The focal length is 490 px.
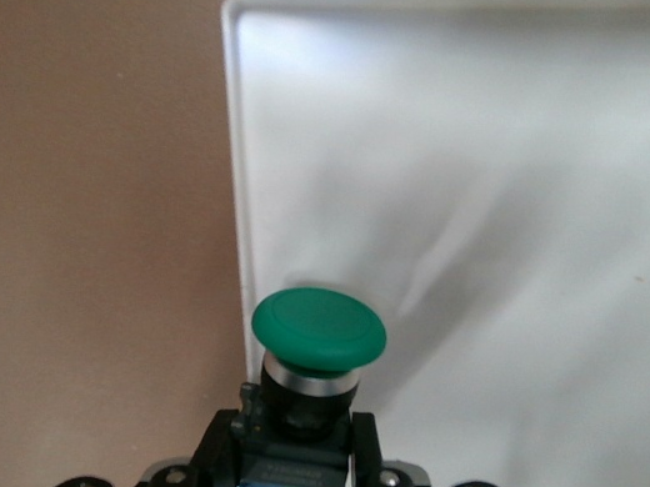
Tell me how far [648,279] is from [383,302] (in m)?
0.106

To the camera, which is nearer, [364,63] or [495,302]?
[364,63]

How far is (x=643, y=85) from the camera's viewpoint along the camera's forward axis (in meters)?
0.170

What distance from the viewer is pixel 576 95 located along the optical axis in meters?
0.173

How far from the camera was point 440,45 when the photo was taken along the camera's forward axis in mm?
172

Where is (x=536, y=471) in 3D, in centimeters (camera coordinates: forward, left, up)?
(22.1, -10.0, -10.7)

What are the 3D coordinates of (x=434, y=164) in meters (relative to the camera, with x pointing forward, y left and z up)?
(0.184, -0.041, 0.030)

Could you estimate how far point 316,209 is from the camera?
194mm

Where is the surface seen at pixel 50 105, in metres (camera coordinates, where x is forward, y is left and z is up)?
(0.200, 0.112, 0.056)

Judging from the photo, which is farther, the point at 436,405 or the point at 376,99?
the point at 436,405

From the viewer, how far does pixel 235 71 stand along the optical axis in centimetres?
18.0

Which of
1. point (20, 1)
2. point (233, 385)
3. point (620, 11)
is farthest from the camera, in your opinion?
point (233, 385)

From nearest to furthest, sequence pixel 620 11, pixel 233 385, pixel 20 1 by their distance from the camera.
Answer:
pixel 620 11
pixel 20 1
pixel 233 385

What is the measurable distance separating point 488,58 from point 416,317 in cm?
10.3

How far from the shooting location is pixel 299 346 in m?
0.127

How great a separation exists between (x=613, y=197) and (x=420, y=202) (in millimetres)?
72

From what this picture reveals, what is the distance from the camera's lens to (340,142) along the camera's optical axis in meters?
0.185

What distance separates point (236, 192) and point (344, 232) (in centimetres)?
4.6

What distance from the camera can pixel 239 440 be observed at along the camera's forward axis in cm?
13.3

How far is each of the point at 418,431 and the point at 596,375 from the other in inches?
3.22

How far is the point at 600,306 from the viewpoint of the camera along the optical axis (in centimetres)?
19.4

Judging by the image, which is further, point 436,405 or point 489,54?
point 436,405

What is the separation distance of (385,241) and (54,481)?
240 mm
